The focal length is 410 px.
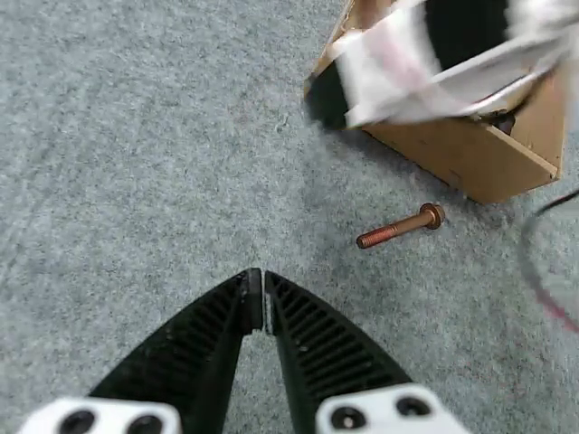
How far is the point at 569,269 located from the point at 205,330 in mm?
336

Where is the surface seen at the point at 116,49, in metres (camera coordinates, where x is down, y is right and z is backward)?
(-0.107, -0.107, -0.274)

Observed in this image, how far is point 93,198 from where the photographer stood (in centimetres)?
22.9

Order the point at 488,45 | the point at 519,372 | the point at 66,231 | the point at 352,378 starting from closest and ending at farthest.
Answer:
the point at 352,378
the point at 488,45
the point at 66,231
the point at 519,372

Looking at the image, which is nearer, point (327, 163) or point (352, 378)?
point (352, 378)

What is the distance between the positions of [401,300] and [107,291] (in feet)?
0.587

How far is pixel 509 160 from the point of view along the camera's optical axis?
0.267m

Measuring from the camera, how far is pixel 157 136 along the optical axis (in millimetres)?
255

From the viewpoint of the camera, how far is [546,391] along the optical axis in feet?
0.916

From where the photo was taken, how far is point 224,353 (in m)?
0.103

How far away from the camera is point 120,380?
0.087 m

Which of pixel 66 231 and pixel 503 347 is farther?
pixel 503 347

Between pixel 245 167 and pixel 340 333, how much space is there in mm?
176

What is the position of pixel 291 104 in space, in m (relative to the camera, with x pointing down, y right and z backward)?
(-0.078, 0.010, -0.298)

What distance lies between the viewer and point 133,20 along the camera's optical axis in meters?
0.288

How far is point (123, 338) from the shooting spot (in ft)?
0.682

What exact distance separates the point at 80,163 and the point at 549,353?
33.6 centimetres
